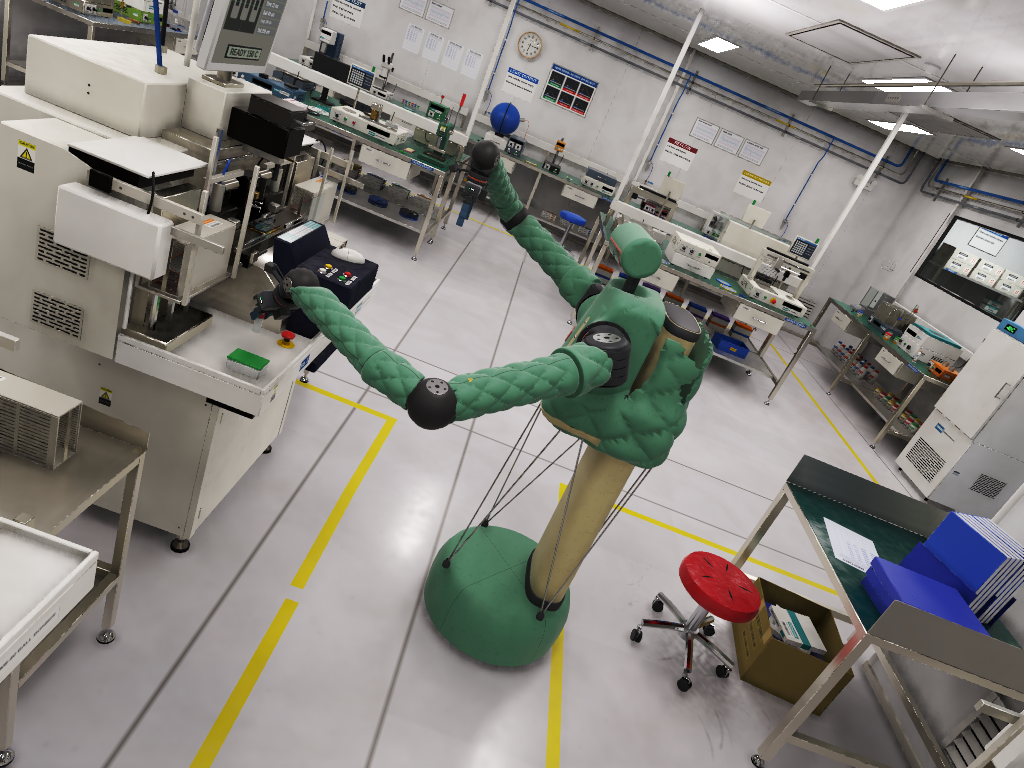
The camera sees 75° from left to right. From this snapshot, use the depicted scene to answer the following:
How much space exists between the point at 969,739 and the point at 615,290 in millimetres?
2168

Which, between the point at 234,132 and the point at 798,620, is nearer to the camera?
the point at 234,132

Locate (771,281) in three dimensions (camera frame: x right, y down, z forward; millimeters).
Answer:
(2340, -924, 5991)

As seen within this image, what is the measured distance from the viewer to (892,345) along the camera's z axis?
6.56 metres

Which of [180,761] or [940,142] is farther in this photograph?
[940,142]

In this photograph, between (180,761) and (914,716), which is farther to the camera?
(914,716)

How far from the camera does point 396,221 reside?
5835 mm

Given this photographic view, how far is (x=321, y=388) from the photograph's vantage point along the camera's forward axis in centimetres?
342.4

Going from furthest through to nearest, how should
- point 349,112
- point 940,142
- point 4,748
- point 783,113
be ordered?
point 783,113 → point 940,142 → point 349,112 → point 4,748

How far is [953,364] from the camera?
659.1 centimetres

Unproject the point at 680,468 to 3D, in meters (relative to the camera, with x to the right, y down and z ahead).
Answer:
(1.070, 0.537, 4.220)

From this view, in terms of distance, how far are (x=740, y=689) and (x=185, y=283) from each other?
8.166 ft

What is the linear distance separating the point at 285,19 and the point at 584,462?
833.4cm

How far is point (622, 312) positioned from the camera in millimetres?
1856

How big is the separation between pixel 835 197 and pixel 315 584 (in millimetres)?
8506

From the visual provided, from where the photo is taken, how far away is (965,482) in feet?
17.37

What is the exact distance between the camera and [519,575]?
7.919 ft

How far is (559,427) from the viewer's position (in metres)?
2.02

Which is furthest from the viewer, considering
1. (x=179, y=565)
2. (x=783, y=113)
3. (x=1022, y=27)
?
(x=783, y=113)

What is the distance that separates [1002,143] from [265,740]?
6764mm

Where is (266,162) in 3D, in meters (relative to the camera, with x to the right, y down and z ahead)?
(-0.811, -0.732, 2.195)

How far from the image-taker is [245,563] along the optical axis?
7.459ft

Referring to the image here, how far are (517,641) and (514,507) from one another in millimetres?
964
